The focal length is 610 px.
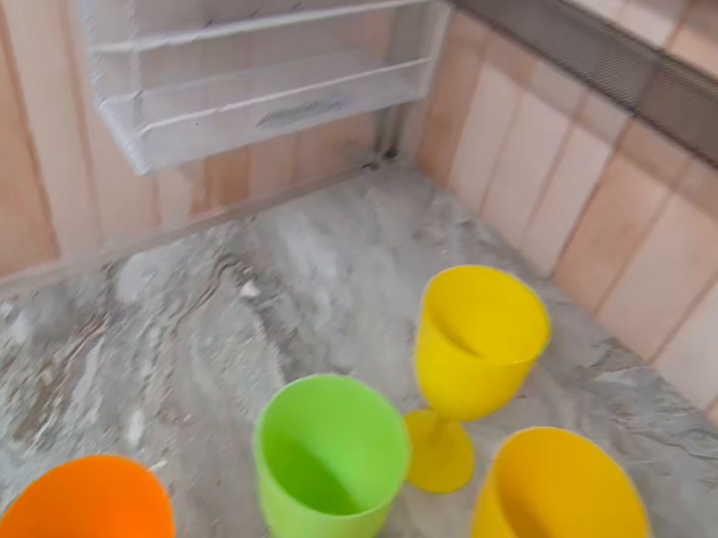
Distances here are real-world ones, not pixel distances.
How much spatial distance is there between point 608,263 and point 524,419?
20.3 cm

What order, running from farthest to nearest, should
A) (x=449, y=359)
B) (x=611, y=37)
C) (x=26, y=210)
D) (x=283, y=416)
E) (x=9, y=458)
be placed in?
1. (x=26, y=210)
2. (x=611, y=37)
3. (x=9, y=458)
4. (x=449, y=359)
5. (x=283, y=416)

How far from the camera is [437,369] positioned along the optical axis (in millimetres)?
409

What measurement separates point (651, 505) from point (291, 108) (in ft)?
1.525

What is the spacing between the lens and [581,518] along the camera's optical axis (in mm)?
370

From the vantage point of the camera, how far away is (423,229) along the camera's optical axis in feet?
2.417

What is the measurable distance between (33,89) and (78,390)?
0.264m

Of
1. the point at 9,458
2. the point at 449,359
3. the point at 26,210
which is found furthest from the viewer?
the point at 26,210

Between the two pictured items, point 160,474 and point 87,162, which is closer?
point 160,474

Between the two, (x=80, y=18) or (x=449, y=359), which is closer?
(x=449, y=359)

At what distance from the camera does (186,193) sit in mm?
729

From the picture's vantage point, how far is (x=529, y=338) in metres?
0.429

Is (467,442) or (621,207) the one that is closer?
(467,442)

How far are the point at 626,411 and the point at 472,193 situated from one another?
314mm

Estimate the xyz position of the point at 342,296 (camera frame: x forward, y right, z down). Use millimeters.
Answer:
(640, -21, 28)

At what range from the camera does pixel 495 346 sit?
46.5 cm

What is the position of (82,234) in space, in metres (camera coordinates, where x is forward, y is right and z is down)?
(0.673, -0.315, -0.036)

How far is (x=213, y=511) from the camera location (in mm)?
458

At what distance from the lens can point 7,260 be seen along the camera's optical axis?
636 millimetres

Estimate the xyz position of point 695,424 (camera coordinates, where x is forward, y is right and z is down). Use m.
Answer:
(0.591, 0.313, 0.138)

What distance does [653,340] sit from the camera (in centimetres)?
65.1

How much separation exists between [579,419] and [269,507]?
353mm

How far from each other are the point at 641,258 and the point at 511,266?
0.132 m
